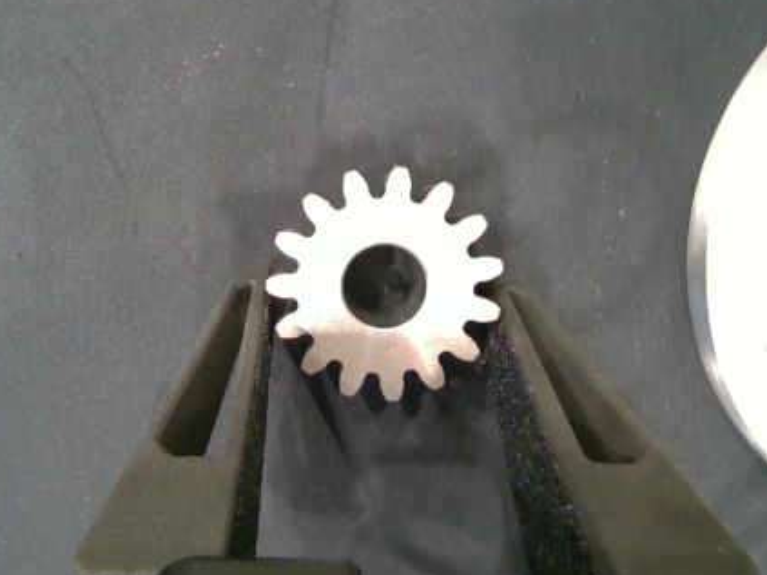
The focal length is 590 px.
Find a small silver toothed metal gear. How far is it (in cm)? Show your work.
Pixel: (385, 220)
Edge pixels: (303, 203), (455, 356)
Apparent span = sqrt((455 - 303)^2 + (356 - 203)^2) = 216 px
Physical span: about 4.1 cm
Distance from the camera = focal length * physical span / apparent span = 590 * 4.1 / 216 = 11.2 cm
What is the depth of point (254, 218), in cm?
12.7
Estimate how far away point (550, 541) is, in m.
0.079
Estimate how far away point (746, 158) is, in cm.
11.7
